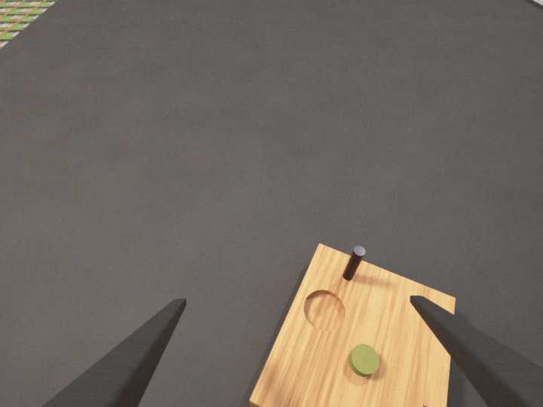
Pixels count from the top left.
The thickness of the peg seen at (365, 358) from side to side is 16 mm.
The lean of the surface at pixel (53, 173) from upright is 90°.
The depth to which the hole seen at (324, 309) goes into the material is 6 mm.
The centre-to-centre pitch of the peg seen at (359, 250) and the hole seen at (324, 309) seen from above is 32 mm.
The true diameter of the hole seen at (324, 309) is 28 mm.
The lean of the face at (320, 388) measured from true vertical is 90°.
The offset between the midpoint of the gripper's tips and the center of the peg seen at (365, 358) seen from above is 46 mm.
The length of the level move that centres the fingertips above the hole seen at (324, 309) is 30 mm.
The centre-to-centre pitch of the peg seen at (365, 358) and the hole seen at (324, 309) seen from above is 37 mm.
